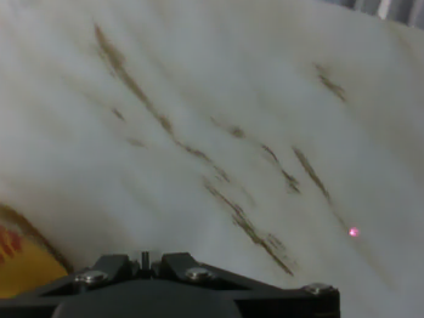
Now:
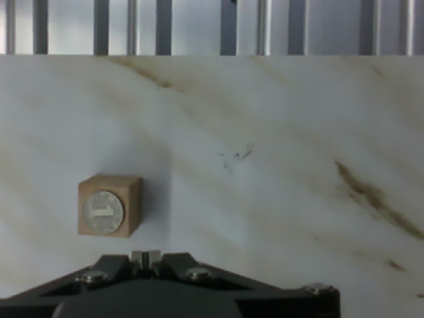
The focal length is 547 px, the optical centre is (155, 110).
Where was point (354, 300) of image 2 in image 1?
[81, 133]
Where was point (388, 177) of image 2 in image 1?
[129, 47]
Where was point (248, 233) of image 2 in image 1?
[17, 64]
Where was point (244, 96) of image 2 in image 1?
out of view
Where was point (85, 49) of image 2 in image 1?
out of view
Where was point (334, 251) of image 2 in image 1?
[77, 93]
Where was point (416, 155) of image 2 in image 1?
[153, 35]
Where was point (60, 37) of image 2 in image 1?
out of view
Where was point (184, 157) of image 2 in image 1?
out of view
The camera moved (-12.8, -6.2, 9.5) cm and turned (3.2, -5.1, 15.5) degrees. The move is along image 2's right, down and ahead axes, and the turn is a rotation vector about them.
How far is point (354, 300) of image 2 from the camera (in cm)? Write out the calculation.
Same point in image 1: (81, 133)
Lens distortion: small
Without the rotation = (81, 133) rotated by (-3.2, 5.1, -15.5) degrees = (142, 175)
Shift in x = 142 - 354 = -212 px
Pixels from centre = 142 - 155 = -13 px
Depth = (focal length * move right - pixels from centre * move ahead) / shift = (547 * (-12.8) - (-13) * 9.5) / (-212) = (-7001.6 - (-123.5)) / (-212) = -6878.1 / (-212) = 32.4 cm
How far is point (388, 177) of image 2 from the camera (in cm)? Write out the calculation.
Same point in image 1: (129, 47)
Lens distortion: small
Without the rotation = (129, 47) rotated by (-3.2, 5.1, -15.5) degrees = (165, 80)
Shift in x = 165 - 388 = -223 px
Pixels from centre = 165 - 155 = 10 px
Depth = (focal length * move right - pixels from centre * move ahead) / shift = (547 * (-12.8) - 10 * 9.5) / (-223) = (-7001.6 - 95) / (-223) = -7096.6 / (-223) = 31.8 cm
